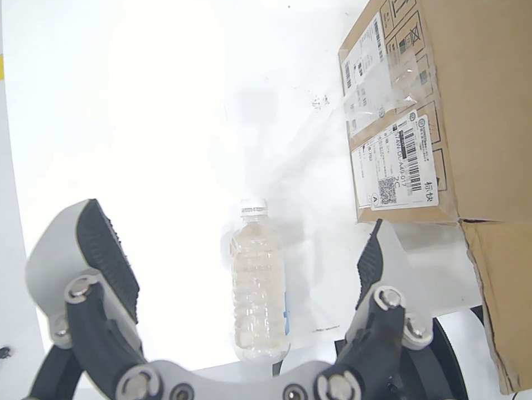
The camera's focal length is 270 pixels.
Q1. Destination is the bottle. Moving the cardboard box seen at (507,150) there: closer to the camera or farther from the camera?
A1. Farther

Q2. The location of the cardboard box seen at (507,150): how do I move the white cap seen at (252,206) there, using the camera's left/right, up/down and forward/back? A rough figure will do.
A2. Right: 133 millimeters / up: 30 millimeters / back: 148 millimeters

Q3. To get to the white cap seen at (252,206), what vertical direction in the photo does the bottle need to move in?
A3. Up

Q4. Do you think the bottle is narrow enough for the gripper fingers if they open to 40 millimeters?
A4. No

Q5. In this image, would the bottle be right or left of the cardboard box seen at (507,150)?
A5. Left

